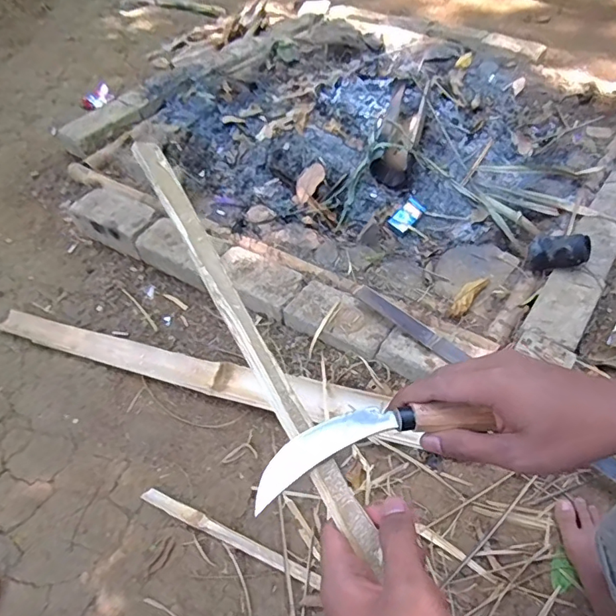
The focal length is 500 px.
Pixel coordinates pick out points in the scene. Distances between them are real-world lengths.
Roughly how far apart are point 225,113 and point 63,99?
61.4 cm

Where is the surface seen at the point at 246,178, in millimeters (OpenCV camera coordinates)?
(-162, -353, 1498)

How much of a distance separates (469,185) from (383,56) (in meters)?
0.78

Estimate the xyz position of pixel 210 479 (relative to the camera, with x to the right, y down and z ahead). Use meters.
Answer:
(-0.167, 0.302, 0.855)

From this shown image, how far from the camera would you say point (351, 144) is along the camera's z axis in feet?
4.72

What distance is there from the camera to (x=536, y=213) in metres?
1.22

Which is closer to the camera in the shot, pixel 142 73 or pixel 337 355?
pixel 337 355

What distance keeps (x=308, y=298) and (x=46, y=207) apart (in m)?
0.87

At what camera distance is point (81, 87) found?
1.94 metres

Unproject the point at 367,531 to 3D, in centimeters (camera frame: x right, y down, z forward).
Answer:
(3.6, 13.8, 28.8)

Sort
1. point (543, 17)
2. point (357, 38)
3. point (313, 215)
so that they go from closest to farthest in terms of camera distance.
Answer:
point (313, 215) < point (357, 38) < point (543, 17)

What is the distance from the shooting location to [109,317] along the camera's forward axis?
3.798ft

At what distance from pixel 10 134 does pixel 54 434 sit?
3.955 feet

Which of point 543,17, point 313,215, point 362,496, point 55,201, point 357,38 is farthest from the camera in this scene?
point 543,17

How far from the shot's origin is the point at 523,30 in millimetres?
2062

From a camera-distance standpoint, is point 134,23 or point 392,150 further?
point 134,23

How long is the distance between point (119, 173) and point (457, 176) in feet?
3.01

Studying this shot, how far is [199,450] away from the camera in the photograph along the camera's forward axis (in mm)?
904

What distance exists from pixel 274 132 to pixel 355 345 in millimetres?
921

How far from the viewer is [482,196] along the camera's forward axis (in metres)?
1.31

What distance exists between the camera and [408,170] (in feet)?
4.43

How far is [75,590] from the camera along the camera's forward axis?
76.0cm

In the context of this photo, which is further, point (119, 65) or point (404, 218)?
point (119, 65)
